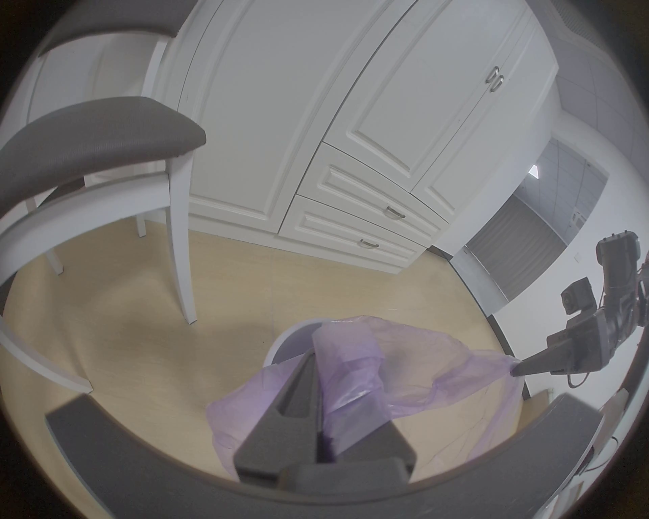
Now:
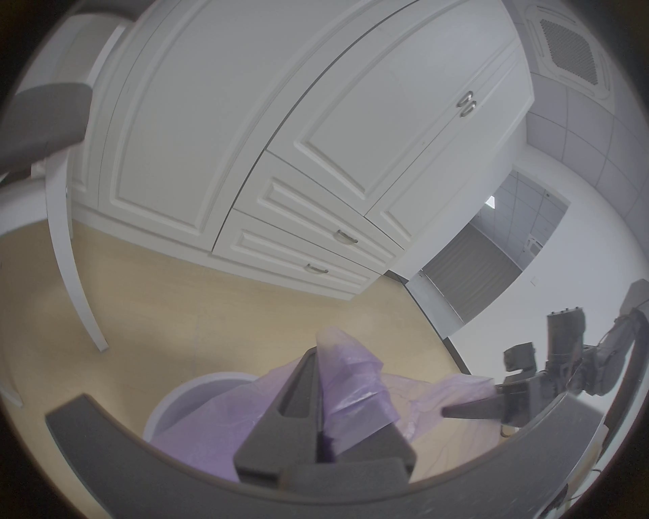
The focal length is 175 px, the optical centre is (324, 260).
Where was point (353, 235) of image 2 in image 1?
[401, 211]
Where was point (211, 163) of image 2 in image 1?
[276, 157]
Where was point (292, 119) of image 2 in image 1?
[342, 113]
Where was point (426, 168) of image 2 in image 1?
[464, 144]
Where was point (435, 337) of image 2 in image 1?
[479, 313]
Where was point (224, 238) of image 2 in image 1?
[289, 220]
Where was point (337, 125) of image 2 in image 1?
[381, 114]
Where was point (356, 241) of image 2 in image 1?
[403, 216]
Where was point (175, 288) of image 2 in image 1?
[249, 267]
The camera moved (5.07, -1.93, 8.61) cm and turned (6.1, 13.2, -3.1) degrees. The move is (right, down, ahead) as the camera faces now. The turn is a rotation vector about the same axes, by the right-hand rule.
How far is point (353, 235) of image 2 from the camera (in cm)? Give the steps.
Match in image 1: (401, 211)
Lens distortion: small
Without the rotation = (401, 211) rotated by (-6.1, -13.2, 3.1) degrees = (357, 236)
Parallax in x = 357 - 353 = 4 px, too small to triangulate
Depth by eye ~ 66.3 cm
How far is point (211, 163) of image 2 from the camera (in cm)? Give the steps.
Match in image 1: (276, 157)
Lens distortion: too large to triangulate
Depth by eye ~ 34.3 cm
